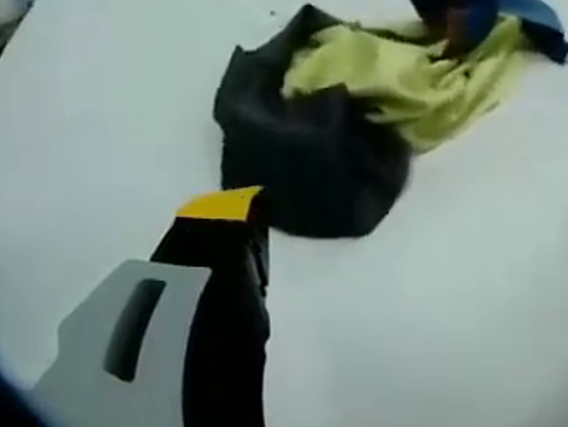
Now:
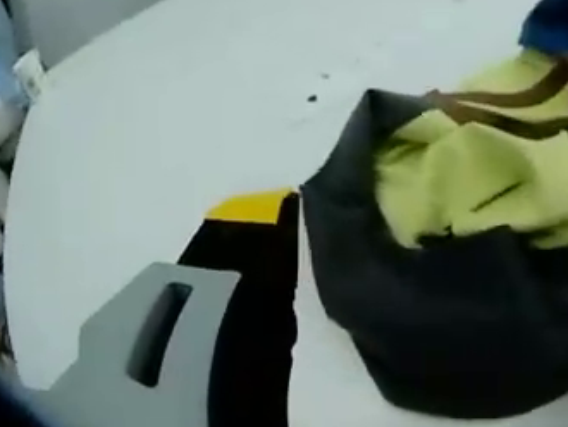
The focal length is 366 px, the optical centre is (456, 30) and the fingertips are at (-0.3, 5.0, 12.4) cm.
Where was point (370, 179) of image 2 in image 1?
[285, 61]
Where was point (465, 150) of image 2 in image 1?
[347, 45]
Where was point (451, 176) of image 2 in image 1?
[332, 59]
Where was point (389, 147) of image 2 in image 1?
[307, 46]
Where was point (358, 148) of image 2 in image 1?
[286, 38]
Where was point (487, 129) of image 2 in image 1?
[367, 35]
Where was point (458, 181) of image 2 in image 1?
[334, 63]
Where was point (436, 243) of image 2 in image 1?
[303, 98]
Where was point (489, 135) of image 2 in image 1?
[365, 37]
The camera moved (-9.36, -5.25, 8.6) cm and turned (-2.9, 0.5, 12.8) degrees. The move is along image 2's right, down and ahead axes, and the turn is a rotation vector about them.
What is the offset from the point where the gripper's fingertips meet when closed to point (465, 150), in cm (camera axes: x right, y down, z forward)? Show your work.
Match in image 1: (347, 45)
Lens distortion: small
Without the rotation = (347, 45) rotated by (2.9, -0.5, -12.8) degrees = (348, 51)
Disparity in x = 348 − 465 = -117 px
Pixels from centre = 348 − 456 = -108 px
Depth = (focal length × move right − pixels from centre × move ahead) ÷ disparity = (366 × (-9.36) − (-108) × 8.6) ÷ (-117) = (-3425.76 − (-928.8)) ÷ (-117) = -2496.96 ÷ (-117) = 21.3 cm
Right of the camera ≈ 0.6 cm
Down from the camera ≈ 7.3 cm
From the fingertips = (right, down, depth) − fingertips = (0.6, 7.3, 21.3) − (-0.3, 5.0, 12.4) = (0.9, 2.3, 8.9) cm
Between the fingers? no
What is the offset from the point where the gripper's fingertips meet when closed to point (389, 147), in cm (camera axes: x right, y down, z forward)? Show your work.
Match in image 1: (307, 46)
Lens distortion: small
Without the rotation = (307, 46) rotated by (2.9, -0.5, -12.8) degrees = (309, 61)
Disparity in y = 61 − 147 = -86 px
Pixels from centre = 61 − 30 = 31 px
Depth = (focal length × move down − pixels from centre × move ahead) ÷ disparity = (366 × (-5.25) − 31 × 8.6) ÷ (-86) = (-1921.5 − 266.6) ÷ (-86) = -2188.1 ÷ (-86) = 25.4 cm
Right of the camera ≈ -4.9 cm
Down from the camera ≈ 8.5 cm
From the fingertips = (right, down, depth) − fingertips = (-4.9, 8.5, 25.4) − (-0.3, 5.0, 12.4) = (-4.6, 3.5, 13.0) cm
Between the fingers? no
